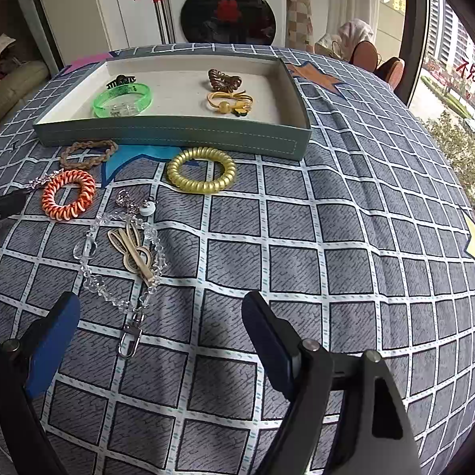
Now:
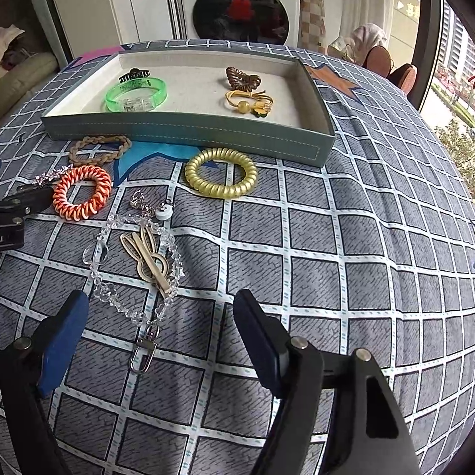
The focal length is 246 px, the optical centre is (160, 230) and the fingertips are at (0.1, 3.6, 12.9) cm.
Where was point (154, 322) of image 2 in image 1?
[139, 309]
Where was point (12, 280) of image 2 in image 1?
[9, 278]
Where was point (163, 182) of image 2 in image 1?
[147, 181]
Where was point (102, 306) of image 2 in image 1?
[91, 297]
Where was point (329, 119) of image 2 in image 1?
[307, 114]
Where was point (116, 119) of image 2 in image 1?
[103, 124]
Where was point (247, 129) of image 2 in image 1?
[226, 128]
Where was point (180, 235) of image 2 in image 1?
[163, 229]
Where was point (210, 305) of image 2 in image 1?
[191, 292]
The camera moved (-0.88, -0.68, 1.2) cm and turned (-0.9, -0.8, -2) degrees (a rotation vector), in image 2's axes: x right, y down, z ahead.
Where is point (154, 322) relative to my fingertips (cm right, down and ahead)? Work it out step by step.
Match in image 1: (139, 309)
Lens distortion: small
With the camera's turn undone = (139, 309) rotated by (0.9, 0.8, 2) degrees = (140, 304)
Disparity in y = 304 - 322 = -18 px
Pixels from centre = 304 - 230 = 74 px
Depth = (focal length · move down - pixels from centre · move ahead) / disparity = (246 · (-0.68) - 74 · 1.2) / (-18) = (-167.28 - 88.8) / (-18) = -256.08 / (-18) = 14.2 cm
Right of the camera ≈ -0.4 cm
Down from the camera ≈ 5.6 cm
From the fingertips = (right, down, depth) - fingertips = (-0.4, 5.6, 14.2) - (0.1, 3.6, 12.9) = (-0.5, 2.0, 1.3) cm
If I closed now, would that point be between the fingertips? no
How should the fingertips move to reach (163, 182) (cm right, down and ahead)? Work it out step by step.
Match in image 1: (147, 181)
Lens distortion: small
With the camera's turn undone = (147, 181) rotated by (0.9, 0.8, 2) degrees = (152, 177)
Disparity in x = 152 - 163 = -11 px
Pixels from centre = 152 - 160 = -8 px
Depth = (focal length · move right - pixels from centre · move ahead) / disparity = (246 · (-0.88) - (-8) · 1.2) / (-11) = (-216.48 - (-9.6)) / (-11) = -206.88 / (-11) = 18.8 cm
Right of the camera = (x - centre x) · depth / focal length = (163 - 160) · 18.8 / 246 = 0.2 cm
Down from the camera = (y - centre y) · depth / focal length = (182 - 230) · 18.8 / 246 = -3.7 cm
From the fingertips = (right, down, depth) - fingertips = (0.2, -3.7, 18.8) - (0.1, 3.6, 12.9) = (0.1, -7.3, 5.9) cm
If I closed now, would that point be between the fingertips? no
